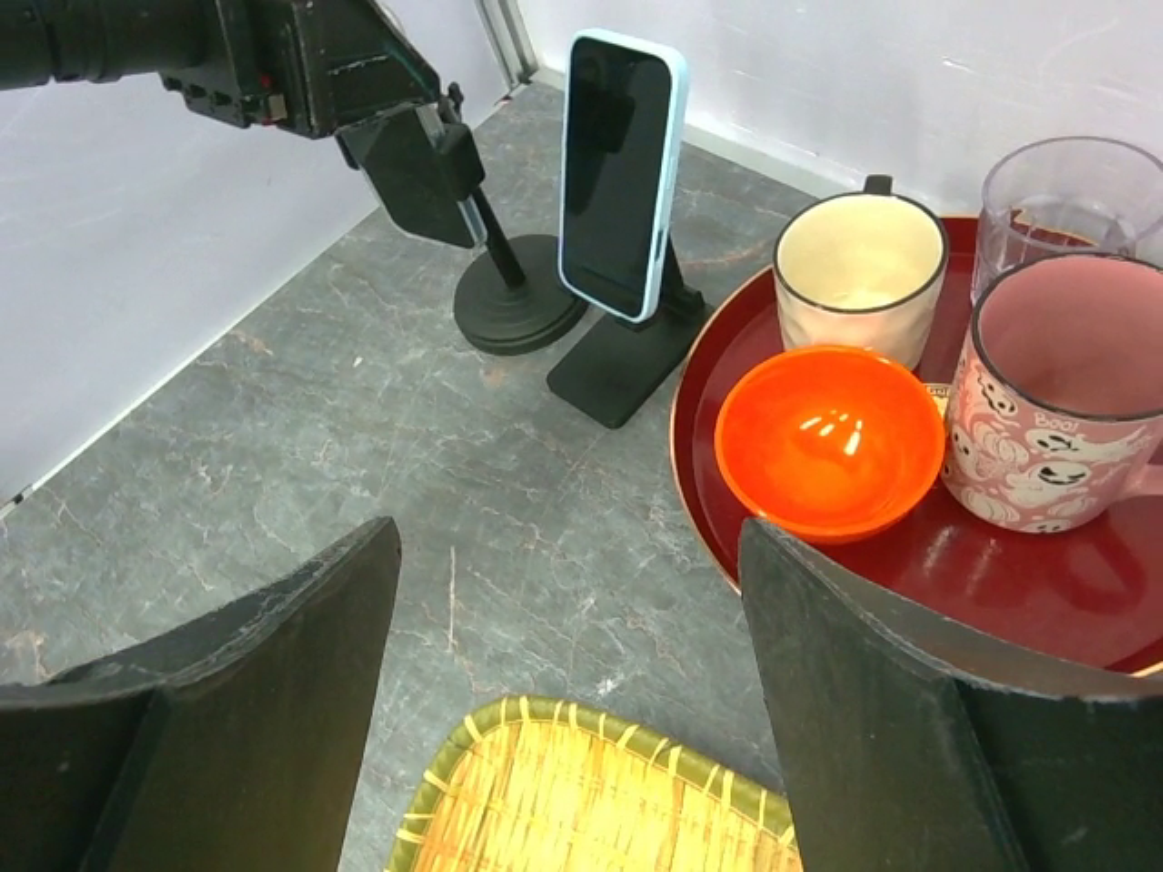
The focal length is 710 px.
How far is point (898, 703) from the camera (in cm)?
7.8
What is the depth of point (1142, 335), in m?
0.29
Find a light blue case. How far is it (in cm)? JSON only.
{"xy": [676, 113], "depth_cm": 34.5}
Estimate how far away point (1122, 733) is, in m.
0.05
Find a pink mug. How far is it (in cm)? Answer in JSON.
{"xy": [1083, 346], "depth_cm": 30.4}
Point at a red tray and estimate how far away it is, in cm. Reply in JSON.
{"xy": [1076, 594], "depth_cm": 34.1}
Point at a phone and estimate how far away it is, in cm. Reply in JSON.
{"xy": [624, 80], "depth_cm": 35.6}
